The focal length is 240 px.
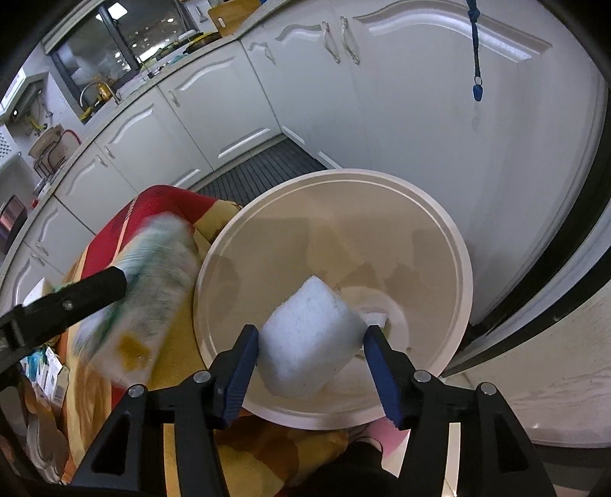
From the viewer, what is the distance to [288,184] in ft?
0.89

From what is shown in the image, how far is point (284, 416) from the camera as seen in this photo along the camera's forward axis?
0.14 meters

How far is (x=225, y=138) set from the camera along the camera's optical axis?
3.659 feet

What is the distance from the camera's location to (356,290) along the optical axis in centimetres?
42.8

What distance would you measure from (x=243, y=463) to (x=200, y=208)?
1.174ft

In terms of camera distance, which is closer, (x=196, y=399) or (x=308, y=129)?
(x=196, y=399)

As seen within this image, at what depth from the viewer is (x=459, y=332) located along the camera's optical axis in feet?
0.44

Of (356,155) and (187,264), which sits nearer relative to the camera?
(187,264)

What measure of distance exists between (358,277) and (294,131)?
932 mm

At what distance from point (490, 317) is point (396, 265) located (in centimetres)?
32.0

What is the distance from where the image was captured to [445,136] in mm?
261

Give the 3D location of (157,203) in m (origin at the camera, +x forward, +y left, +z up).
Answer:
(0.250, 0.192, 0.087)

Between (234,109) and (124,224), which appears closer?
(124,224)

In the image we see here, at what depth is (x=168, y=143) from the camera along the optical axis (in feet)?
3.20

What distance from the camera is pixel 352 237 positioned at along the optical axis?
0.34m

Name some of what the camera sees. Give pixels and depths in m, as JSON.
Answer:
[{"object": "bin", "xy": [343, 174], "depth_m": 0.254}, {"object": "white sponge", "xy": [309, 337], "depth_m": 0.100}, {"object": "small scrap", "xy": [375, 317], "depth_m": 0.390}]

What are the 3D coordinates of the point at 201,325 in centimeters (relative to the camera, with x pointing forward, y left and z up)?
(20.3, 10.0, -5.1)

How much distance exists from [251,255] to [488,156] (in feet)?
1.12
